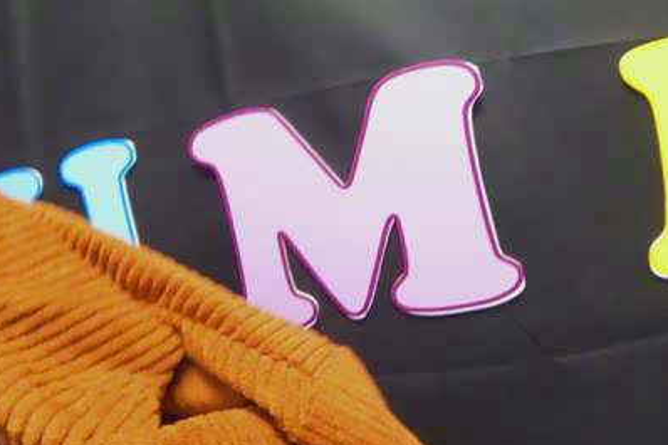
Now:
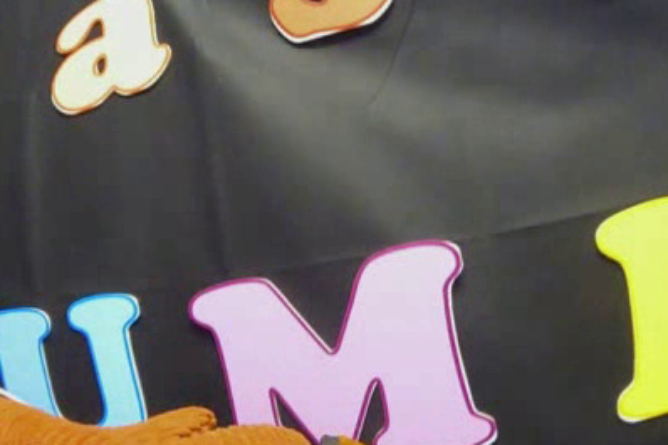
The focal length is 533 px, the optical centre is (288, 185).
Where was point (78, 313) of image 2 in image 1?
[70, 166]
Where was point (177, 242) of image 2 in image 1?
[175, 79]
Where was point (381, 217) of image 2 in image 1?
[394, 38]
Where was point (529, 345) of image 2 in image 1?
[555, 178]
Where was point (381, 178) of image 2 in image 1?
[392, 2]
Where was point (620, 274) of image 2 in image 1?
[646, 108]
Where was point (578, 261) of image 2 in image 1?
[602, 90]
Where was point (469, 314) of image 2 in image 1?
[491, 142]
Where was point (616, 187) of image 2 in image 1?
[637, 22]
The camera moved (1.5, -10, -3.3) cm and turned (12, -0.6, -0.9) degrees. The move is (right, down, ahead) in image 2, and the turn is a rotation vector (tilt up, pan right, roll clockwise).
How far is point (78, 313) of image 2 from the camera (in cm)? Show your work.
Same point in image 1: (70, 166)
Lens distortion: too large to triangulate
Depth ≈ 72.2 cm
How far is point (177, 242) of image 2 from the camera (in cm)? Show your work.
Same point in image 1: (175, 79)
Lens distortion: too large to triangulate
Depth ≈ 70.3 cm
